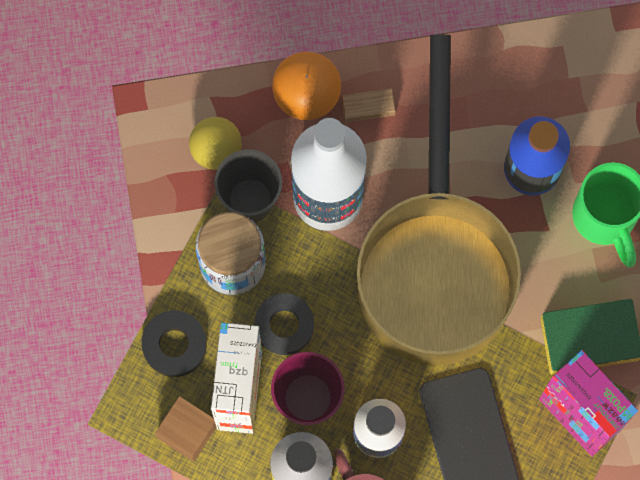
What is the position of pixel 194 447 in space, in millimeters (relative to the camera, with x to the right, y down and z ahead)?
(-131, 216, 2908)

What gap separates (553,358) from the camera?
293.9 cm

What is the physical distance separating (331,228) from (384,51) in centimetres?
20.7

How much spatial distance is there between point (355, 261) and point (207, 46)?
84.9cm

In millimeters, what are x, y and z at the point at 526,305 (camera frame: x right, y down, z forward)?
(221, 70, 2984)

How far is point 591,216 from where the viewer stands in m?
2.905

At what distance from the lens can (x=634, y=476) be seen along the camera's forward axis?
9.677 feet

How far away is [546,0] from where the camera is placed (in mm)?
3781

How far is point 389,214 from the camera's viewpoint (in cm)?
291.3

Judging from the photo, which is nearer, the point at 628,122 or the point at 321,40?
the point at 628,122

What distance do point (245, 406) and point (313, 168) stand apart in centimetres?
24.7

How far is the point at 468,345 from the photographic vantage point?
2.971m

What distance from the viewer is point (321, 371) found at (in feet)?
9.638

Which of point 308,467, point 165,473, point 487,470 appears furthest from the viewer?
point 165,473

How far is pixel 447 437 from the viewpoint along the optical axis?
2.948 meters

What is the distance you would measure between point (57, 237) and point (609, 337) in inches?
40.19

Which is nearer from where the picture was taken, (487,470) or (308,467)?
(308,467)
